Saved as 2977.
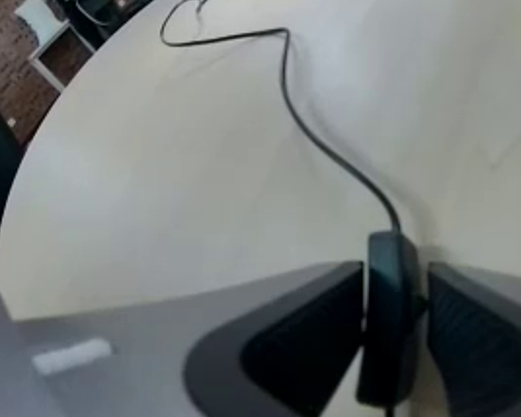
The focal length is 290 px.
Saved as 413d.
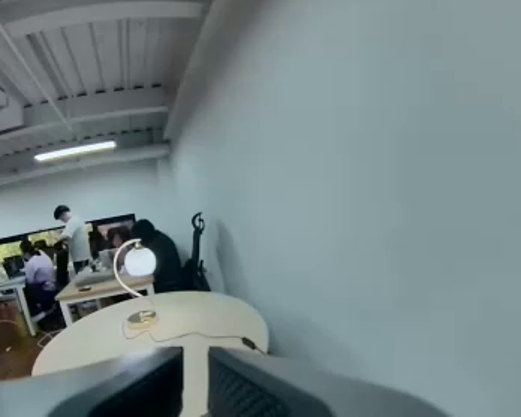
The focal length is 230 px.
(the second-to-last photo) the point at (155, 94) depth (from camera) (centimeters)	34
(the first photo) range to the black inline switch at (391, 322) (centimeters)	10
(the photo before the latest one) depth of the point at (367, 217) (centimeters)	13
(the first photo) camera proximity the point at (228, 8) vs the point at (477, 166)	point at (477, 166)
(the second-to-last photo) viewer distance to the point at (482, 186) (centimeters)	10
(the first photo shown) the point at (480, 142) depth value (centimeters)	11
